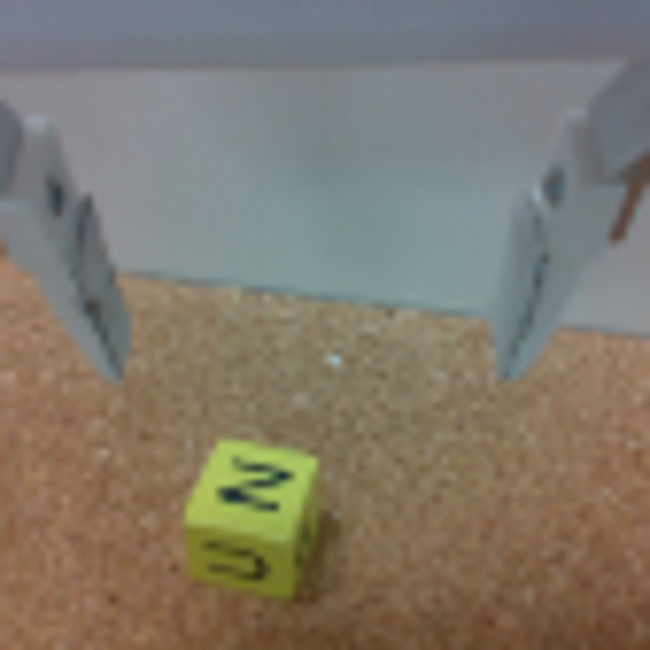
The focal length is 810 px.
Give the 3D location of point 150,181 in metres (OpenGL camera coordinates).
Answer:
(-0.087, 0.069, -0.391)

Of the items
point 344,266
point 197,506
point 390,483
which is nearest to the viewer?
point 197,506

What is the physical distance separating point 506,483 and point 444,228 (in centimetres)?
13.0

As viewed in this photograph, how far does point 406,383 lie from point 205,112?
16.5cm

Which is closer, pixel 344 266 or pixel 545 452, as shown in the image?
pixel 545 452

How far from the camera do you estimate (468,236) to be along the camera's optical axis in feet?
1.234

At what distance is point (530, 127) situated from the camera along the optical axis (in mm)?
369

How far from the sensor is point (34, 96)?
1.299ft

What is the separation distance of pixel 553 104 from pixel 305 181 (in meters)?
0.116

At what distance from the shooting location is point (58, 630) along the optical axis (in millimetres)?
257

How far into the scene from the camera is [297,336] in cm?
35.4

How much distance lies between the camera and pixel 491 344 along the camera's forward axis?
0.352 metres

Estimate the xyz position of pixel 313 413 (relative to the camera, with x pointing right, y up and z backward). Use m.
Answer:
(-0.008, -0.035, -0.322)

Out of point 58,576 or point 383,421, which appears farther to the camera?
point 383,421

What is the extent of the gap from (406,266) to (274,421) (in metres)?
0.104

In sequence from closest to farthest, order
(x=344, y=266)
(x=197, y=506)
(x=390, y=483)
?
(x=197, y=506) < (x=390, y=483) < (x=344, y=266)

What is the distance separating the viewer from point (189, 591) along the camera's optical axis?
0.267 m

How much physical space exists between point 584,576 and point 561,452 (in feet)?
0.170

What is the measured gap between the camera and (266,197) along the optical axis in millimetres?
385

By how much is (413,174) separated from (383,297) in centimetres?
6.0

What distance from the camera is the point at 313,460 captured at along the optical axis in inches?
10.50

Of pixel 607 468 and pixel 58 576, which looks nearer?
pixel 58 576

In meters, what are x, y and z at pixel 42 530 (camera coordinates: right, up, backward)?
(-0.100, -0.071, -0.284)
